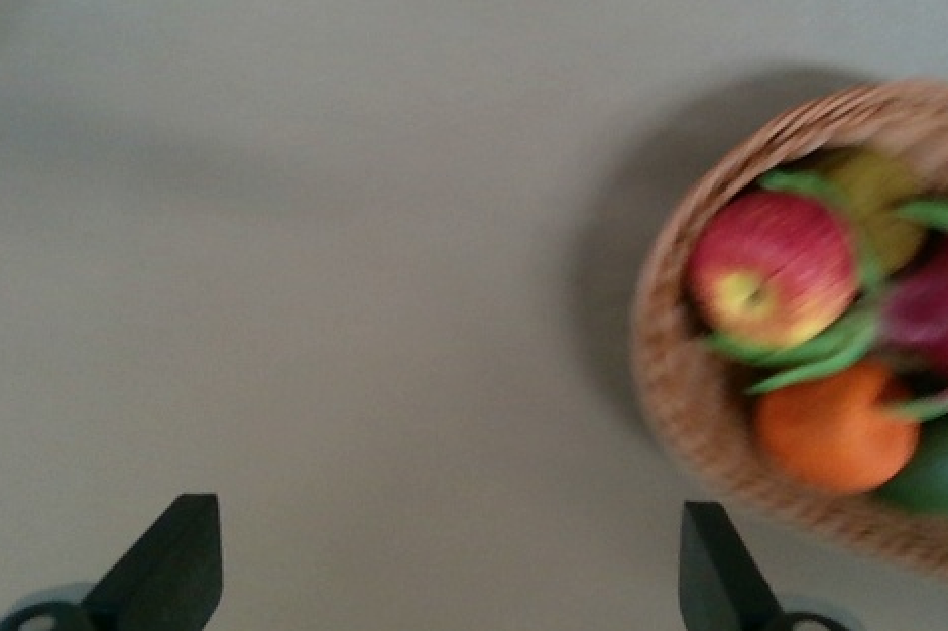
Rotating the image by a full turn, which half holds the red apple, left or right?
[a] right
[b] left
a
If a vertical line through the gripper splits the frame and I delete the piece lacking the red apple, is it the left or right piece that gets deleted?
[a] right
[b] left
b
